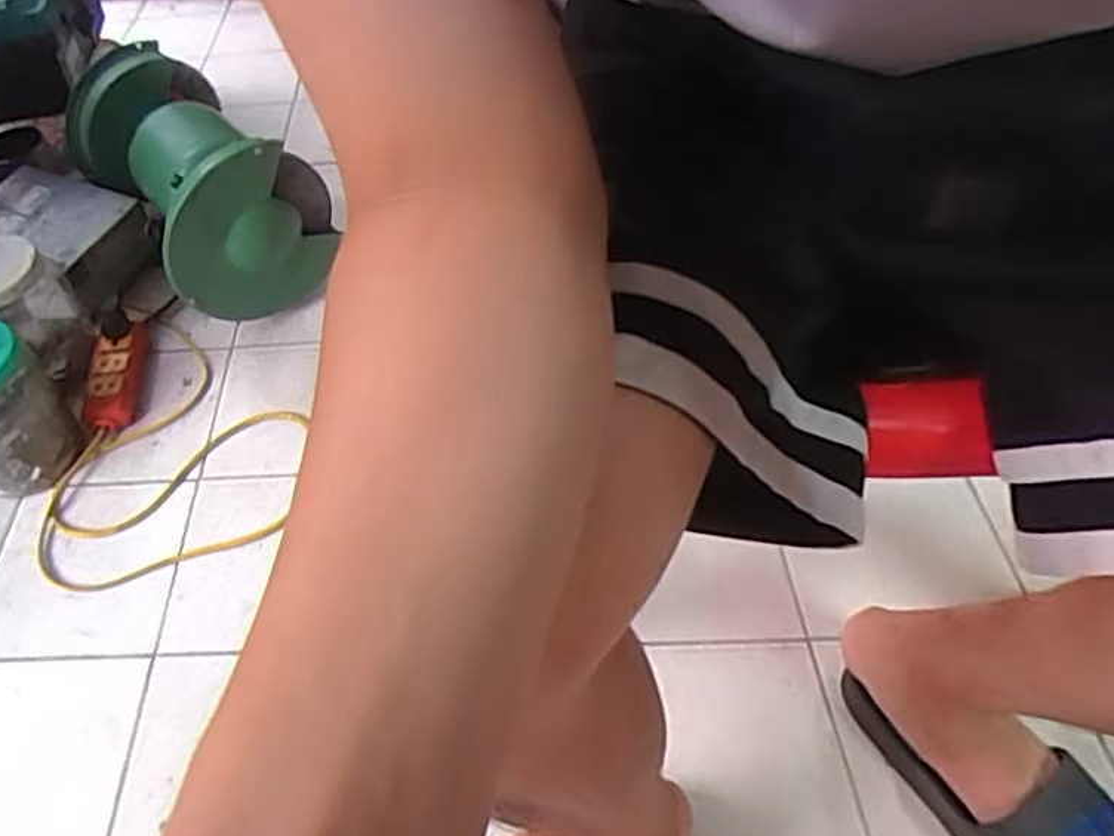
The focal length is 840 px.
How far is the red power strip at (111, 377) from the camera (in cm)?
101.6
